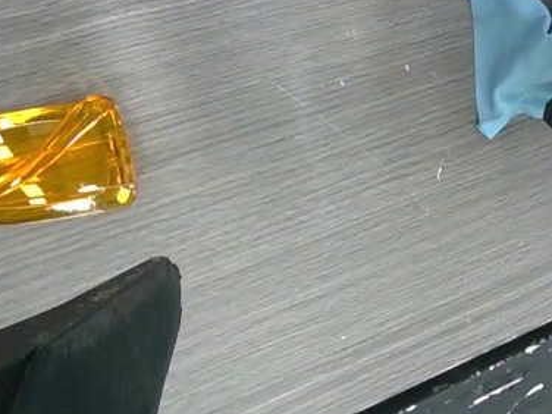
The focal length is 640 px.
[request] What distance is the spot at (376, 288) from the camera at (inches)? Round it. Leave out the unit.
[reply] 13
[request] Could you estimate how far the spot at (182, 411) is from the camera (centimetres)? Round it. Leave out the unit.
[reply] 32
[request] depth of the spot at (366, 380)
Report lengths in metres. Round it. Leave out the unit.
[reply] 0.34
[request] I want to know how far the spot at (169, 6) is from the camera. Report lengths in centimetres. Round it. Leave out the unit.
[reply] 27
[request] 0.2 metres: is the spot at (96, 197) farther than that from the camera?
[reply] Yes.
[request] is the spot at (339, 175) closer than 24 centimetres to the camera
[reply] No.
